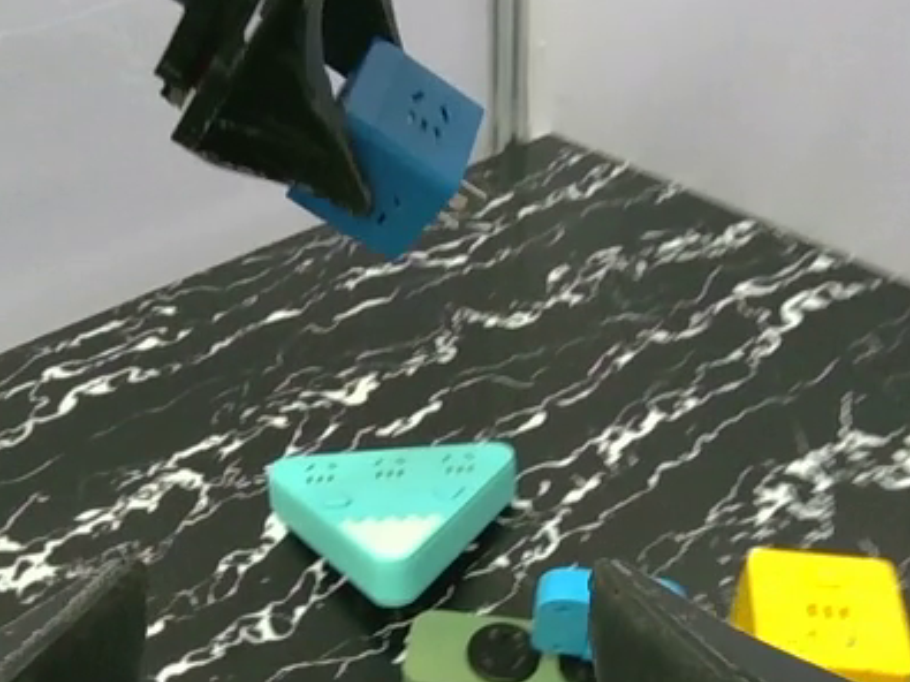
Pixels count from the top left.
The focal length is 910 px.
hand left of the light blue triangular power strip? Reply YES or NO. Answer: YES
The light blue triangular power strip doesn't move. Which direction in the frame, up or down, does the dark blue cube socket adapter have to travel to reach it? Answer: down
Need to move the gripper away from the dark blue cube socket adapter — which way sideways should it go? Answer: left
